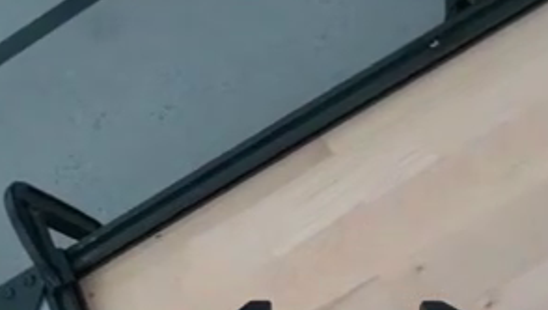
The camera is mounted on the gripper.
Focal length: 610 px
[request] Determine whether point (112, 144) is located at a distance greater than 3.4 meters from the camera. Yes or no?
[reply] no
[request] As seen in the photo, which lies farther from the camera: point (489, 191) or point (122, 70)?
[reply] point (122, 70)
[request] Would point (299, 129) be farther from the viewpoint than point (260, 28)? Yes or no?
[reply] no
[request] Which is nearer to us in this shot, point (424, 234) or point (69, 178)?
[reply] point (424, 234)
[request] From point (69, 178), how far is point (299, 129) (meters)?
[reply] approximately 1.28 meters
